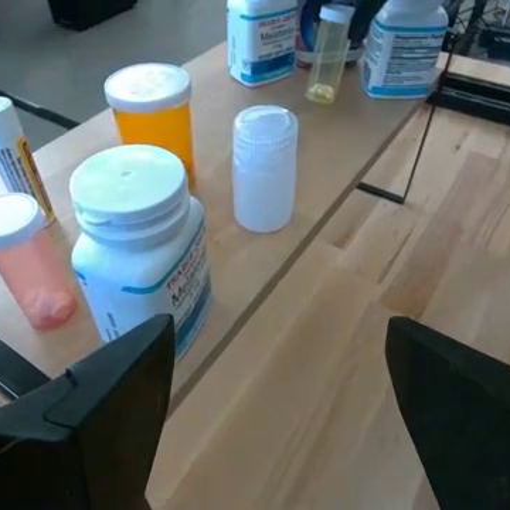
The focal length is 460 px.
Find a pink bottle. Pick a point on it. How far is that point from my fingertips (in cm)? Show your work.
Where the fingertips would meet: pixel (290, 339), depth ≈ 11.0 cm
Pink bottle: pixel (7, 221), depth ≈ 17.3 cm
Forward = object depth - fingertip depth = 17.3 - 11.0 = 6.3 cm
Right of the fingertips ≈ -10.1 cm
Down from the fingertips ≈ -3.3 cm
Straight-line distance = √(forward² + right² + down²) = √(6.3² + (-10.1)² + (-3.3)²) = 12.4 cm
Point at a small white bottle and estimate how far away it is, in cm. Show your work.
Position in the image: (407, 33)
Edge pixels: (367, 42), (438, 53)
Size in pixels = √((438 - 367)² + (53 - 42)²) = 72 px
True size ≈ 5.3 cm
Depth = focal length × true size / size in pixels = 460 × 5.3 / 72 = 33.9 cm
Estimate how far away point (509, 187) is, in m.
0.52
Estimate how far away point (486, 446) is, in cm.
7.0
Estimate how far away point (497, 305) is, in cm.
40.2
